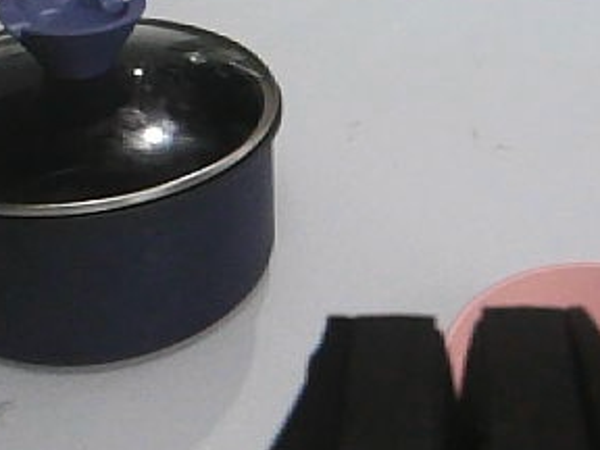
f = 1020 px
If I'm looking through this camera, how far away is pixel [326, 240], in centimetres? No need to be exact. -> The camera is 54 centimetres from pixel [326, 240].
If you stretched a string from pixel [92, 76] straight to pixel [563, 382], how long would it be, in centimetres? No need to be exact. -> I get 39 centimetres.
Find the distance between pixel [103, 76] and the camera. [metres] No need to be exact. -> Depth: 0.46 metres.
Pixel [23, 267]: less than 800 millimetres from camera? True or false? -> True
